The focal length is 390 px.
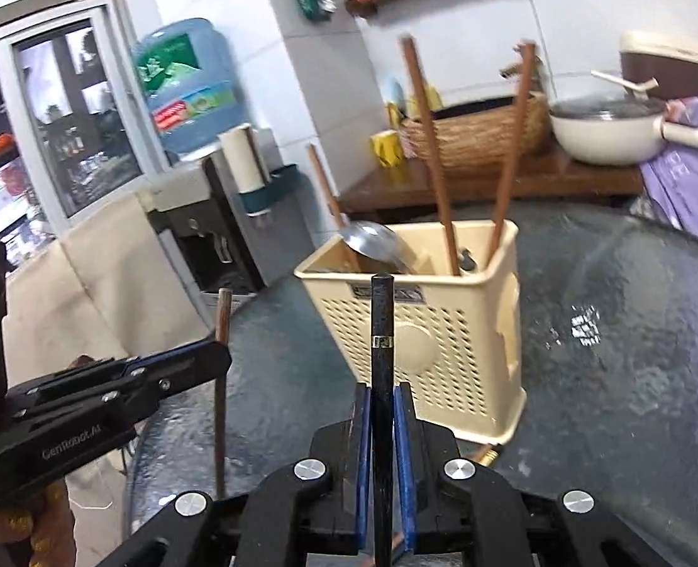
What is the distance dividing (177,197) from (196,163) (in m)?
0.160

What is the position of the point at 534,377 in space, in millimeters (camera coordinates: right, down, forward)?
(164, 83, 308)

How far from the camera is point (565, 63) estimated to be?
2.877 feet

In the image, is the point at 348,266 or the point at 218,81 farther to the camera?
the point at 218,81

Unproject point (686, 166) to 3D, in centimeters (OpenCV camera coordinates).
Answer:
(64.0, -23.4, 50.5)

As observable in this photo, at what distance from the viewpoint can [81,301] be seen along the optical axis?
0.935 metres

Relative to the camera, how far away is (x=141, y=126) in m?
1.095

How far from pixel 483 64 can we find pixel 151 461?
4.180 ft

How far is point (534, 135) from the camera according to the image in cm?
78.2

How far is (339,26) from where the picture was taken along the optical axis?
106.8cm

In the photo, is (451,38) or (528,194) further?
(451,38)

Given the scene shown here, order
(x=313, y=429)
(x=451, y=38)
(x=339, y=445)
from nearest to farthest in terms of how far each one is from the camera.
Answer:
(x=339, y=445)
(x=313, y=429)
(x=451, y=38)

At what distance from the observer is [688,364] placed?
23.4cm

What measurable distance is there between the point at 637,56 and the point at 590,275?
2.251 ft

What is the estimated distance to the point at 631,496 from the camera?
178 mm

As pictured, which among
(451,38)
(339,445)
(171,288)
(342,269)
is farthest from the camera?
(171,288)

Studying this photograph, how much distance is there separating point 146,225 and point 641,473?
130.2cm

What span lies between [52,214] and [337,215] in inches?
41.32

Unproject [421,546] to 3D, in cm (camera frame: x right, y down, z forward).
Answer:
(1.3, 5.1, 6.1)

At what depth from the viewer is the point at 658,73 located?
57.1 cm

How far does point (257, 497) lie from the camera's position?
0.220 ft

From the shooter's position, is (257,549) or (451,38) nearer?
(257,549)

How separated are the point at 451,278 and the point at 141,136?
1.274 m
